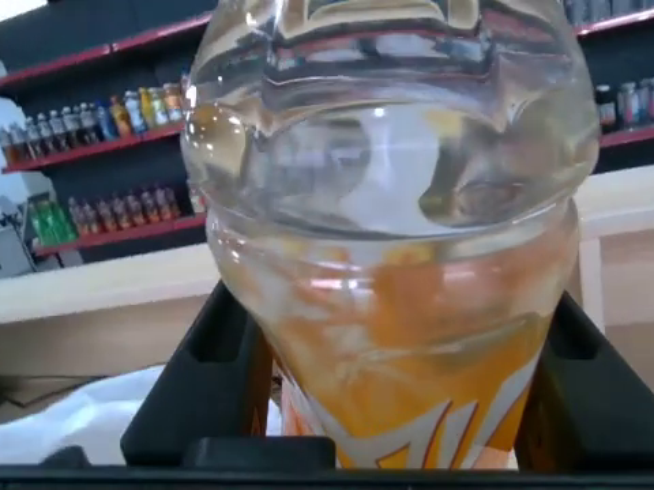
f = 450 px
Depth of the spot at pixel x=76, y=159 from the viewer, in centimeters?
roughly 223.0 cm

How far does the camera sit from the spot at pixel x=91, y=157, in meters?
roughly 2.236 m

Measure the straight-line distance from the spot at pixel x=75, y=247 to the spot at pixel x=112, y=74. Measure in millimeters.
roughly 856 mm

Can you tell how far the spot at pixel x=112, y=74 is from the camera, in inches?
roughly 76.1 in

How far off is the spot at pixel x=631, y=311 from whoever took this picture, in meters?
roughly 0.508 m

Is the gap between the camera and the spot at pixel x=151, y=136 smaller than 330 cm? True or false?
true

